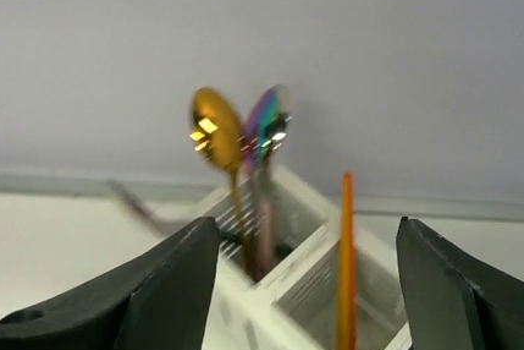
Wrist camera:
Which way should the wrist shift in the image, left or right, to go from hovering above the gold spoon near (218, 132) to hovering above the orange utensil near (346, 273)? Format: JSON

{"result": "right"}

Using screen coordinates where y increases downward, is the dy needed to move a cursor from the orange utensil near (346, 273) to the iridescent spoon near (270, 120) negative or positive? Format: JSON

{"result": "negative"}

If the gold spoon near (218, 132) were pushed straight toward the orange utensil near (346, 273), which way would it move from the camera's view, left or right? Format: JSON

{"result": "right"}

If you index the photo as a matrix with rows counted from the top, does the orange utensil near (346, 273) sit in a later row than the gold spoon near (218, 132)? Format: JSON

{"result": "yes"}

